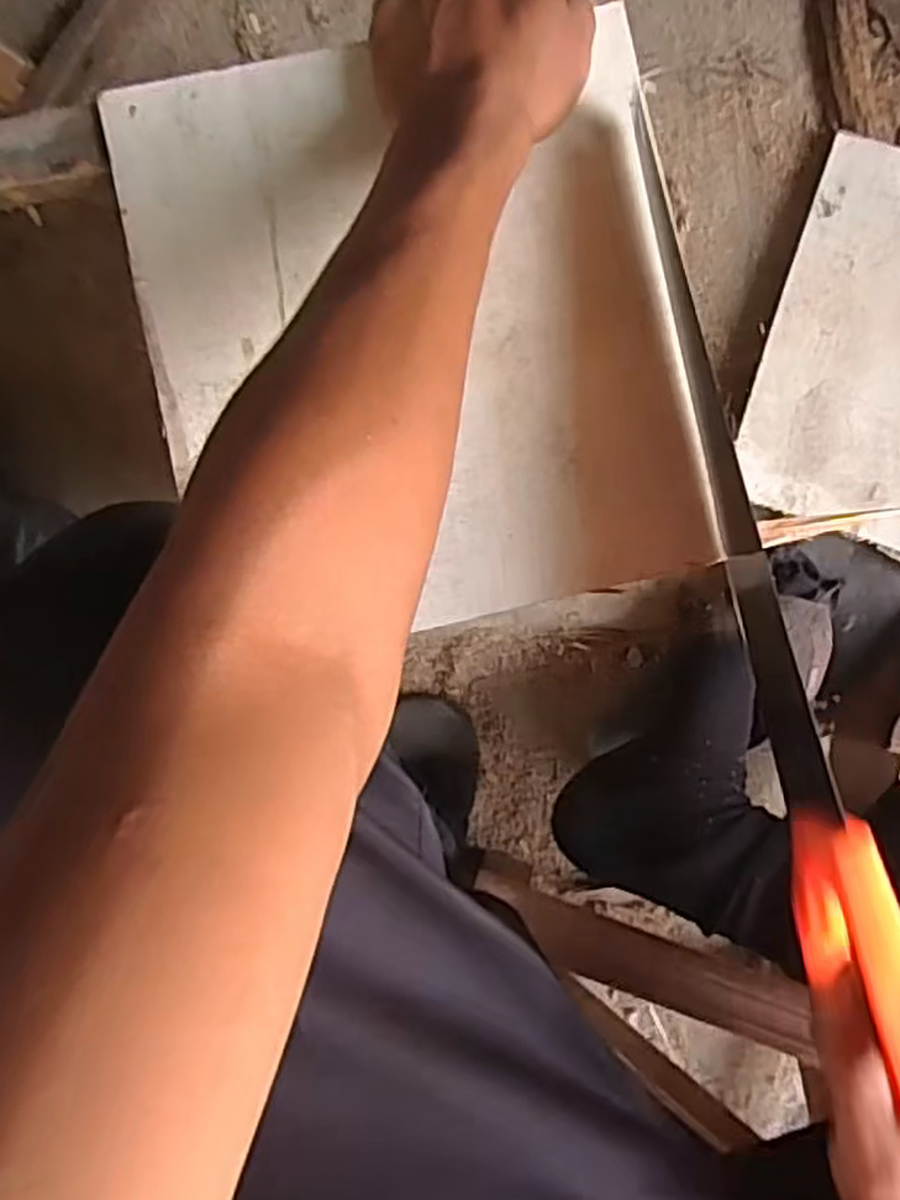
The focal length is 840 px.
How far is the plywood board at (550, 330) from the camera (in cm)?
39.0
